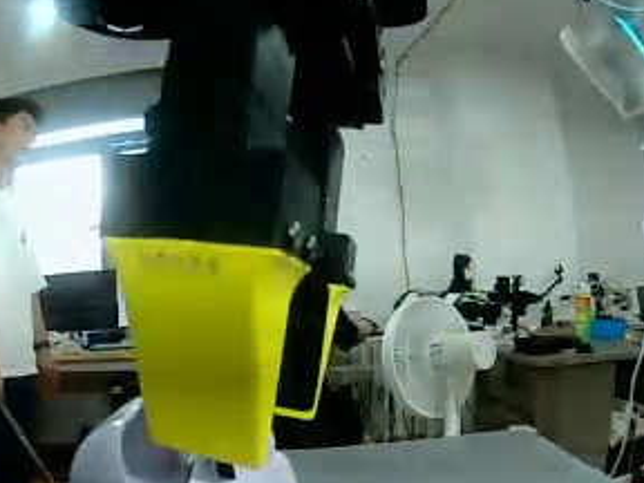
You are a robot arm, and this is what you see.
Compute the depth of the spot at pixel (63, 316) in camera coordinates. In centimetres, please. Roughly 233.7 cm from the viewpoint.
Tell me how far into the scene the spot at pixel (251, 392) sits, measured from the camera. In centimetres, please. Approximately 7.1 cm.
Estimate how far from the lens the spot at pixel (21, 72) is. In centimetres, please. It's 253.0 cm away.
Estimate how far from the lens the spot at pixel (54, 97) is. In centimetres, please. That's 288.2 cm.
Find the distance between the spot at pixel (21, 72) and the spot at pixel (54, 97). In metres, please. Straight line: 0.374 m.
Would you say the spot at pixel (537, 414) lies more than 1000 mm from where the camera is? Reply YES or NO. YES
